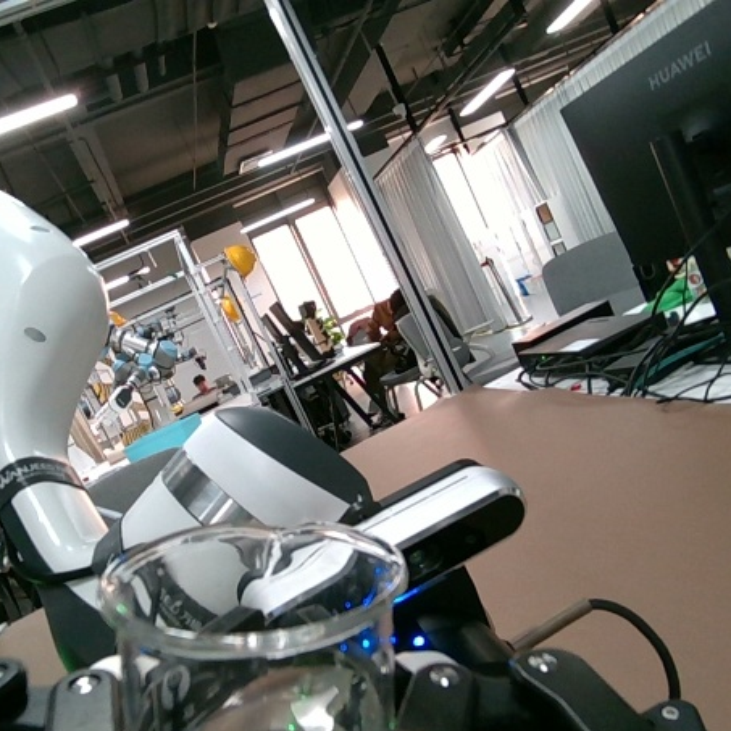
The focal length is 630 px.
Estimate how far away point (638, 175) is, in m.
1.00
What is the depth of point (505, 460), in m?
0.90
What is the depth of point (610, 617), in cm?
47.0
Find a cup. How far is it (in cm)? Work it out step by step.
Pixel: (204, 685)
Endpoints: (120, 649), (391, 649)
Size in the image = 391 - 120 = 271 px
True size ≈ 4.9 cm
Depth = focal length · true size / size in the image = 630 · 4.9 / 271 = 11.4 cm
